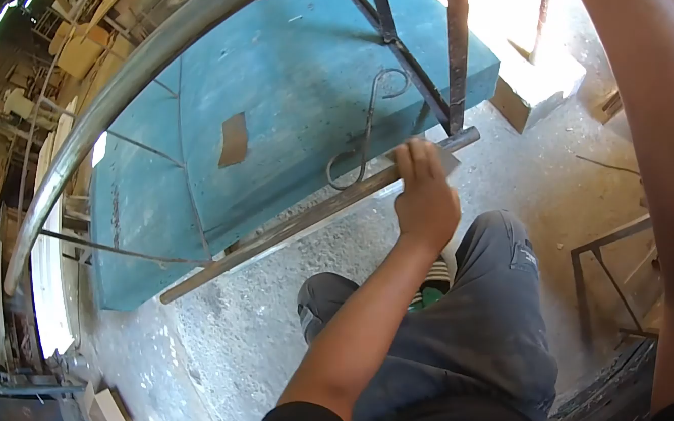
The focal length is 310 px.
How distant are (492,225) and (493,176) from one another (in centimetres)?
56.8

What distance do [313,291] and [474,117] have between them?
918 millimetres

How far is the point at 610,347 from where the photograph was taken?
2.269 feet

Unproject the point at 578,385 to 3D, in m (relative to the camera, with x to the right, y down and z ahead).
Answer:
(0.813, 0.614, 0.693)

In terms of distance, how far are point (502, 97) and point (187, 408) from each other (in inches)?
88.07

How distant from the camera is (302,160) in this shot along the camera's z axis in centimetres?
54.9

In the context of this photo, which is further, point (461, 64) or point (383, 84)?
point (383, 84)

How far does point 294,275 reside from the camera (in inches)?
47.37

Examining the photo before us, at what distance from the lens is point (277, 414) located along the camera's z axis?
0.274m

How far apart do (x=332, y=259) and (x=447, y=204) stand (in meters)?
0.776

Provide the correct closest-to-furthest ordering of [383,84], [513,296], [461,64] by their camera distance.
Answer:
[461,64] → [513,296] → [383,84]

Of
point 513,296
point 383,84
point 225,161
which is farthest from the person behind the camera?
point 225,161

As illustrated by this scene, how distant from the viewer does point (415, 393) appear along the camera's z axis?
42.9cm

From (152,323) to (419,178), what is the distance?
75.72 inches

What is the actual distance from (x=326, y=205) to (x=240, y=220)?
240 mm

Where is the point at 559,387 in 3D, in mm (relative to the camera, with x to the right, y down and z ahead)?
(746, 619, 726)

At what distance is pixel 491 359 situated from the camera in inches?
16.29

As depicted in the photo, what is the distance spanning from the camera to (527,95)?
2.773ft

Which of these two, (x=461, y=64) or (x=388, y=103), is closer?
(x=461, y=64)

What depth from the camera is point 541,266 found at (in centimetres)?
89.6

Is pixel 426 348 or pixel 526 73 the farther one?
pixel 526 73

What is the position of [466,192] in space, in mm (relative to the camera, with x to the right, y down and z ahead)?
(458, -67, 1037)

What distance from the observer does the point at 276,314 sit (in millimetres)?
1189
